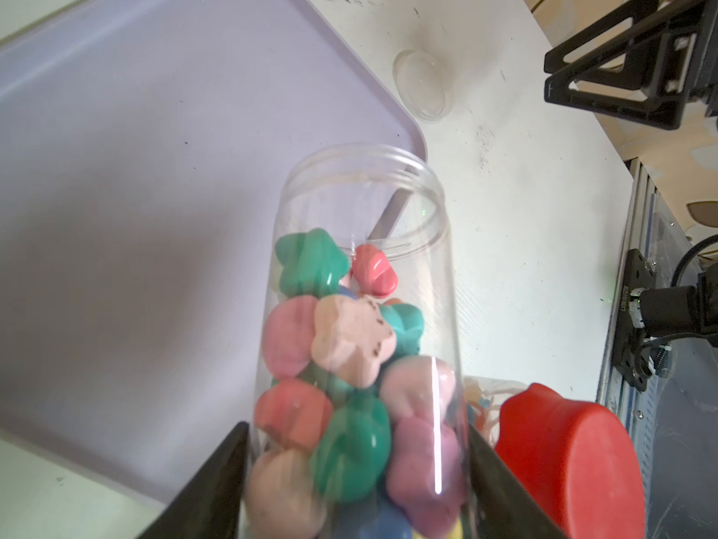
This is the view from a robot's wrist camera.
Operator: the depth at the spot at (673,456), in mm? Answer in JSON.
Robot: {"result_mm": 424}
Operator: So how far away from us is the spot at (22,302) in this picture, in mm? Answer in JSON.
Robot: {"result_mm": 140}
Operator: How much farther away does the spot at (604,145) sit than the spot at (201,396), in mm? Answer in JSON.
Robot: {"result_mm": 338}
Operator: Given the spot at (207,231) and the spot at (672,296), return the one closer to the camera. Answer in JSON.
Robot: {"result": "spot at (207,231)"}
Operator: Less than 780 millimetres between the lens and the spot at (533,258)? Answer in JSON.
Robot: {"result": true}
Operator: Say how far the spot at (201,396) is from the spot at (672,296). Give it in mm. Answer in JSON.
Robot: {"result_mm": 546}
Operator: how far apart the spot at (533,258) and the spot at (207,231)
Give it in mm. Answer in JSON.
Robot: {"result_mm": 340}
